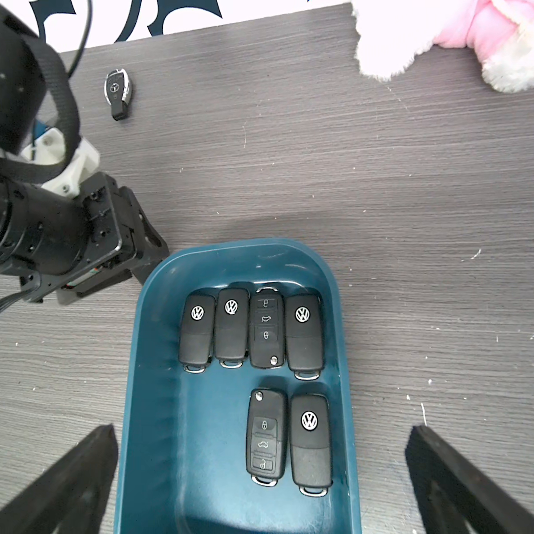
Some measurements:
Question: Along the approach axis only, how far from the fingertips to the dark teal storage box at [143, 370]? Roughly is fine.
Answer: I'd say 12 centimetres.

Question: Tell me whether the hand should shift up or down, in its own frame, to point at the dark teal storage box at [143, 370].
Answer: Go down.

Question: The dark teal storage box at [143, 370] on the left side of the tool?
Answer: yes

